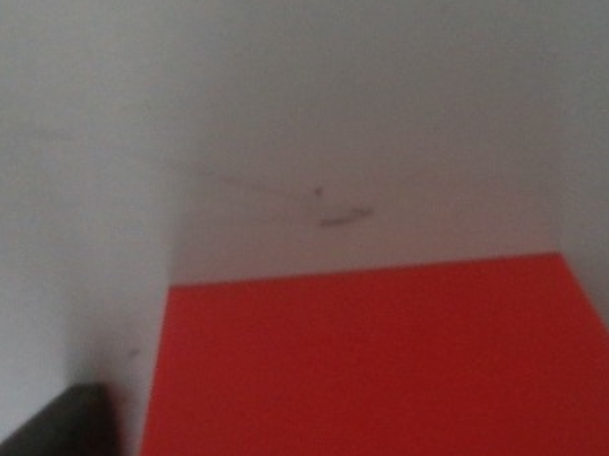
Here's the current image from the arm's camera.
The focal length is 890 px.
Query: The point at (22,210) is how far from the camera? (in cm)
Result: Close to 10.9 cm.
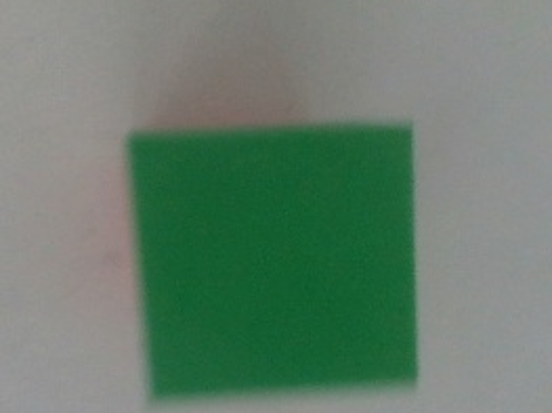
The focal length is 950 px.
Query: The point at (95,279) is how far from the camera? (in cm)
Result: Close to 24.7 cm.
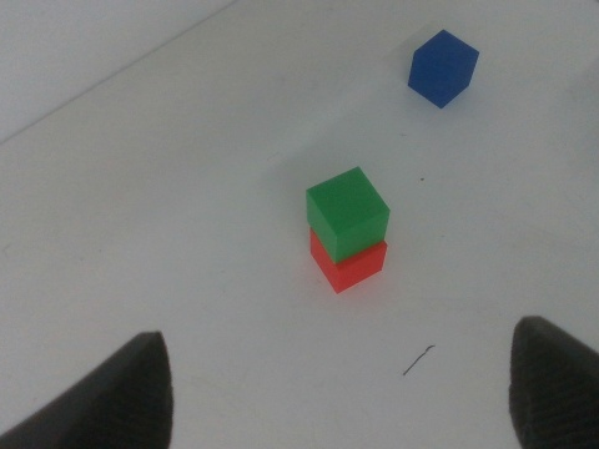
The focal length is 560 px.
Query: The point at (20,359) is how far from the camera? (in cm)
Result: Close to 51.0 cm.
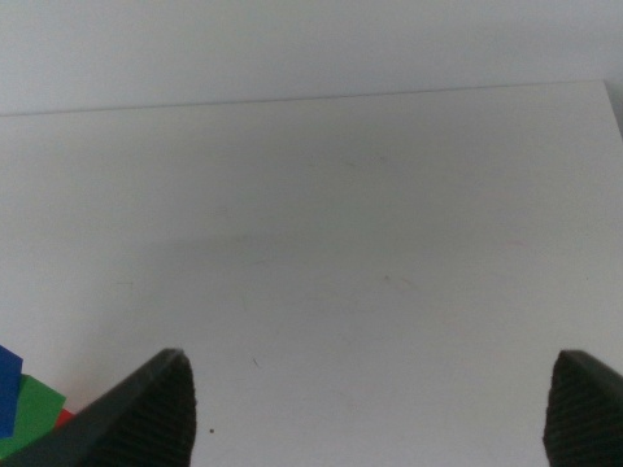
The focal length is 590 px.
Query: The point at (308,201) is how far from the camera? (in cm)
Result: Close to 56.4 cm.
